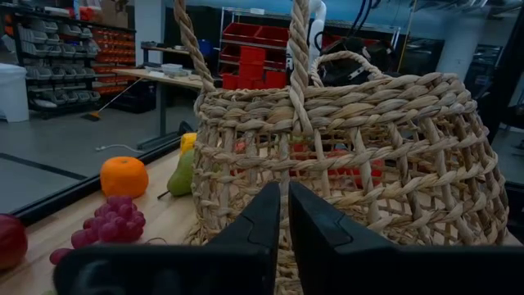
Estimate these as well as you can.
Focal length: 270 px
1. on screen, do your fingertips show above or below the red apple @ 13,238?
Above.
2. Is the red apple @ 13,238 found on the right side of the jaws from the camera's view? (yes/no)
No.
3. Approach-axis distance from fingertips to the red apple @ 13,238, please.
13.5 centimetres forward.
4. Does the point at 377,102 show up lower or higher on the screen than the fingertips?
Higher.
